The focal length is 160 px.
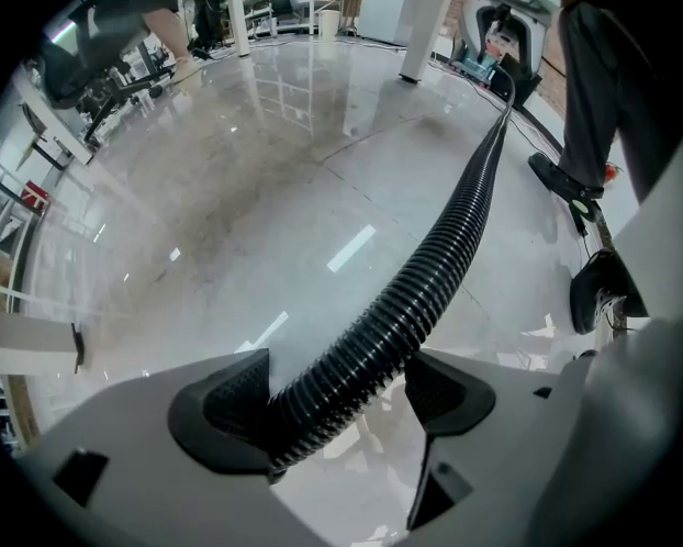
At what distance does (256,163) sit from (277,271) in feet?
0.40

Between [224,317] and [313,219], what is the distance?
0.324 ft

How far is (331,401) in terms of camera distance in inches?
3.24

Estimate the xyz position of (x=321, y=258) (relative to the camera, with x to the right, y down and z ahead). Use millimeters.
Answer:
(-15, -11, 118)

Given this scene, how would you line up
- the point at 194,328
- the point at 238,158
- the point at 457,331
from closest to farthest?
the point at 194,328, the point at 457,331, the point at 238,158

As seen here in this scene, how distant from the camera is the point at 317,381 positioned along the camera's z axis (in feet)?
0.29

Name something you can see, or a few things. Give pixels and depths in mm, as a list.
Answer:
- hose (449, 245): 100 mm

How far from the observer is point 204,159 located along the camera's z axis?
138 mm

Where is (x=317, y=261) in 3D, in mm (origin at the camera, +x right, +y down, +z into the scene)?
(-17, -8, 117)

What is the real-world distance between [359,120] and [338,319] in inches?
9.94

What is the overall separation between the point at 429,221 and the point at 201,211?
0.21 meters

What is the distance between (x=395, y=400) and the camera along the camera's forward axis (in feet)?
0.32

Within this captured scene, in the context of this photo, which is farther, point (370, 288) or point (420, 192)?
point (420, 192)

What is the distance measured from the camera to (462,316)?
0.12 meters

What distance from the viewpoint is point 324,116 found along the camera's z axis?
0.570 feet

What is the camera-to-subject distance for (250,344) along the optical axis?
97mm

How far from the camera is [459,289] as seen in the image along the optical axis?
0.12 meters
